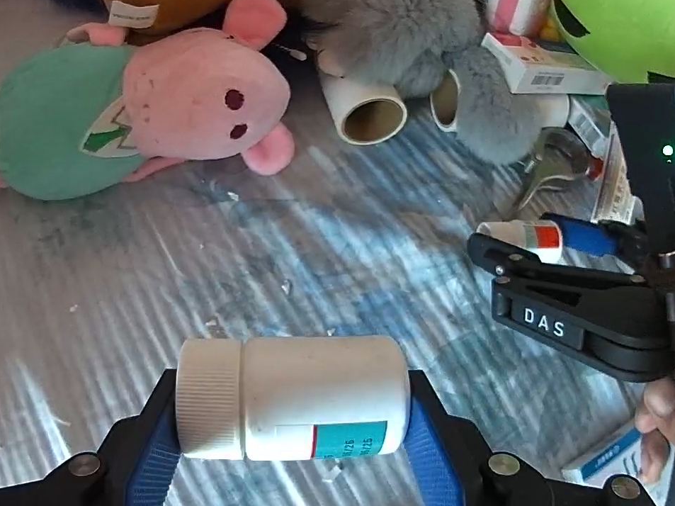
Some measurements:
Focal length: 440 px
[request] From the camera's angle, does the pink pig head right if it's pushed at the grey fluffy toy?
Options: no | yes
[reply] yes
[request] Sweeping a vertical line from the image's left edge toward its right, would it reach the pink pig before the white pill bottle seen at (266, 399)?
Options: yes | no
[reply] yes
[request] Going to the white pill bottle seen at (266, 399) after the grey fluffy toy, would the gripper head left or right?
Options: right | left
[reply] left
